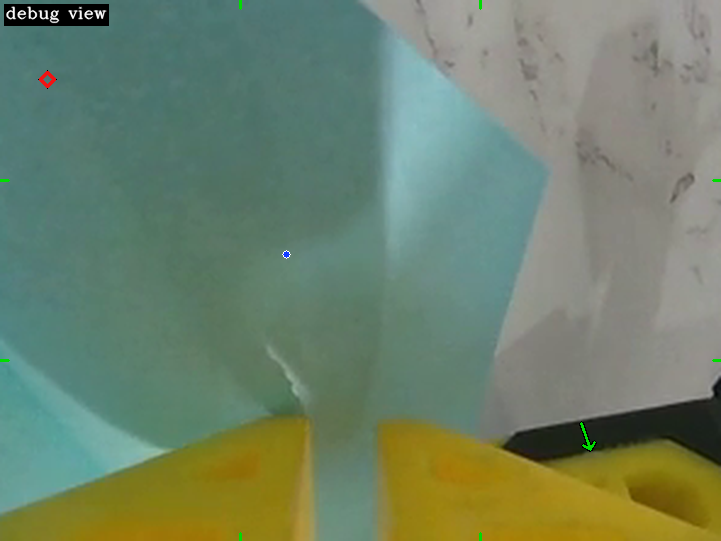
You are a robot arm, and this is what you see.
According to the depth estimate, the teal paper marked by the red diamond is 7.5 cm from the camera.
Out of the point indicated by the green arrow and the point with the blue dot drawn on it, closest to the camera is the point with the blue dot drawn on it.
